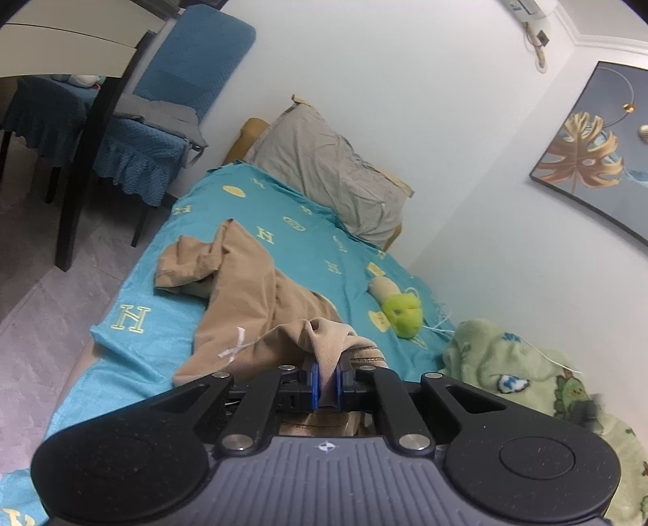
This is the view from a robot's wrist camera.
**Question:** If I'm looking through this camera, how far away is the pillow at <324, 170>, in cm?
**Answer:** It's roughly 106.7 centimeters from the lens.

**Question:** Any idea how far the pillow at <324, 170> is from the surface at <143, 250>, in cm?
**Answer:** It comes to 73.6 centimeters.

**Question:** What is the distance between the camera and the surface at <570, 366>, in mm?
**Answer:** That's 523 millimeters.

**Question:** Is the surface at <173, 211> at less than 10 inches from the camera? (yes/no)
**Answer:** no

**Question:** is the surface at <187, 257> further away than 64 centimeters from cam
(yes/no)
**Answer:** no

